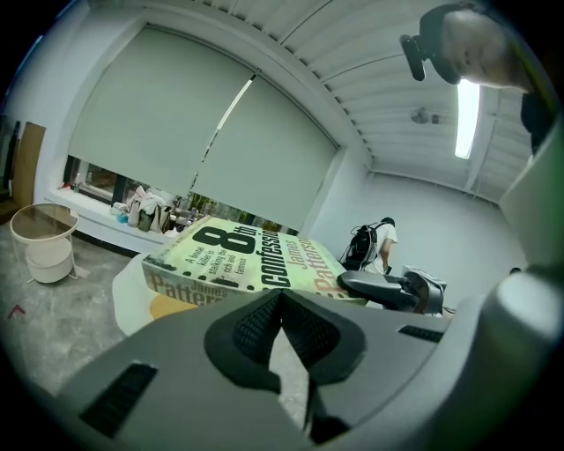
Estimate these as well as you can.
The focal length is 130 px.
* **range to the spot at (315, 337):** 63 mm.
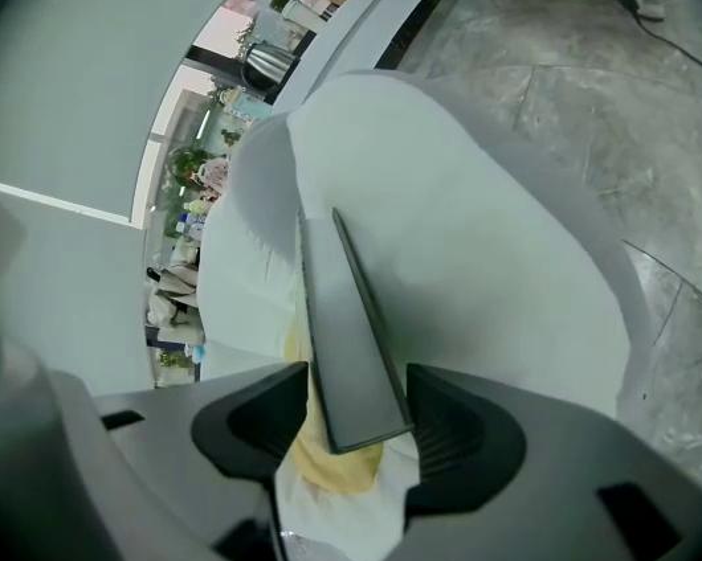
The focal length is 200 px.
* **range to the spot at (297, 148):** 205 mm.
